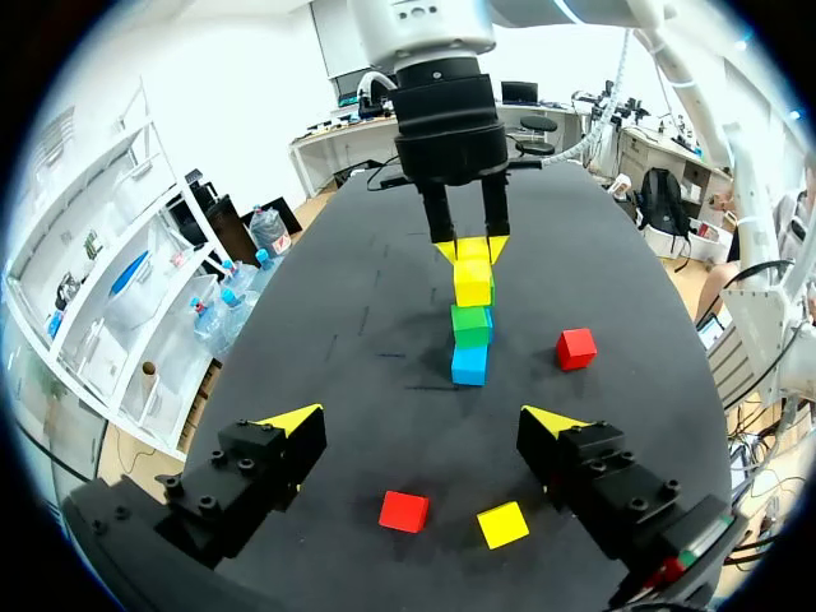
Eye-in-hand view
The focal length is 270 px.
Prompt: Suppose another picture is butted against this photo's right edge. Is the small red plastic cube near column 576, row 349 nearer that shared border than the opposite edge?
Response: yes

Prompt: Which half of a mirrored copy of this photo contains the small red plastic cube near column 576, row 349, right or left?
Response: left

